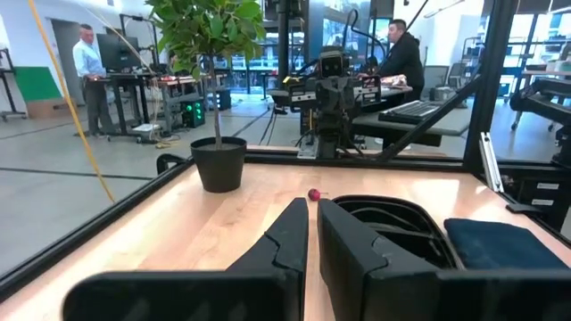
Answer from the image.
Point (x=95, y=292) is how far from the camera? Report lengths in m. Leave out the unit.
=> 0.04
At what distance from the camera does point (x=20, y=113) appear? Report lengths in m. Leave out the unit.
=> 5.36
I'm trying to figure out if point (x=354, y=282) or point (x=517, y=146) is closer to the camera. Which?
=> point (x=354, y=282)
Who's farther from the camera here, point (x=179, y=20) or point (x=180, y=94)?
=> point (x=180, y=94)
